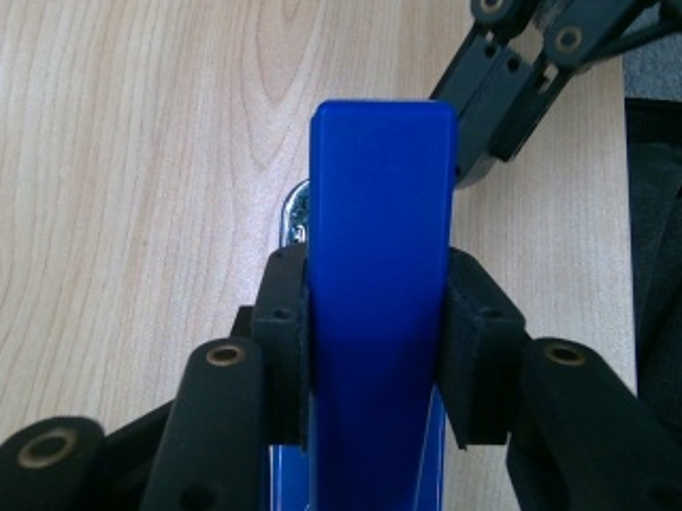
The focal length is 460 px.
Need the farther of point (201, 133) and point (423, 316) from the camera. Answer: point (201, 133)
need distance point (472, 341) to point (88, 211) Answer: approximately 6.2 inches
Say whether point (354, 216) is located less than 5.8 inches from the camera that shot this. (Y/N) Answer: Y
Distance of point (79, 133) from the lens? Answer: approximately 7.0 inches
What's the range from the camera to point (472, 341)? Answer: approximately 2.6 inches
